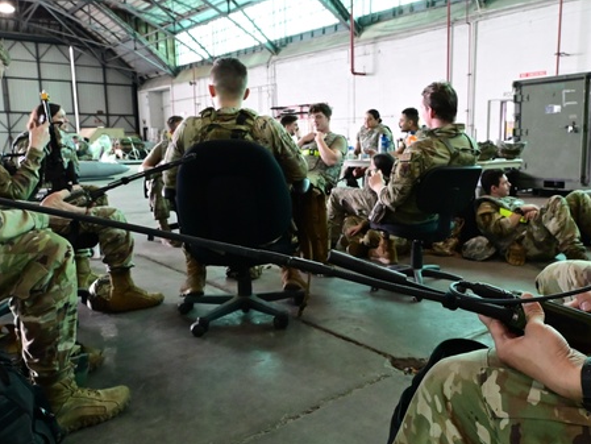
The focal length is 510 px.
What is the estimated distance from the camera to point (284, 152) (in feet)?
9.54

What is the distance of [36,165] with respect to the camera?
3.01 m

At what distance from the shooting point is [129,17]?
63.8 feet

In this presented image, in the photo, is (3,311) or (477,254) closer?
(3,311)

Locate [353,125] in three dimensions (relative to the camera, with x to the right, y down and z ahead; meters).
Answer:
(1.55, -2.47, 12.93)

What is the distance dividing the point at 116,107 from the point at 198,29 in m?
6.93

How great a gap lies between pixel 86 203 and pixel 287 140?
1.16m

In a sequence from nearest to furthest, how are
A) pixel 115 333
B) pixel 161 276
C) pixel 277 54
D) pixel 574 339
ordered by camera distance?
pixel 574 339, pixel 115 333, pixel 161 276, pixel 277 54

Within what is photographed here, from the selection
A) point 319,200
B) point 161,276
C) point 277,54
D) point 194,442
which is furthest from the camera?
point 277,54

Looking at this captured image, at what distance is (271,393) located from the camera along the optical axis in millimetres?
2070

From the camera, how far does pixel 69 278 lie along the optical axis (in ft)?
6.41

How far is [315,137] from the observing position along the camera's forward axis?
637 centimetres

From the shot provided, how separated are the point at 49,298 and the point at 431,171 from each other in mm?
2063

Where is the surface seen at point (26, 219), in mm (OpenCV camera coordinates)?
(-951, -12, 1926)

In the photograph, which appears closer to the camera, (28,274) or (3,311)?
(28,274)

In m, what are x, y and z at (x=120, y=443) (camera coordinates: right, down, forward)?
(-0.58, 0.74, 1.78)

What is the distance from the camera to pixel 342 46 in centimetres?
1282

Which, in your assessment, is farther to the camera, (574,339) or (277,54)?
(277,54)

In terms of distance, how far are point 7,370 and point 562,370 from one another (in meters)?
1.50

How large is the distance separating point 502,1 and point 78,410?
1010 centimetres

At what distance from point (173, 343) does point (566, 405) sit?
2215mm

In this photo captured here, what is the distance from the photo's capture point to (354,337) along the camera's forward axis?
8.53ft

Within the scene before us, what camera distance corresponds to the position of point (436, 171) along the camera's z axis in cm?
295
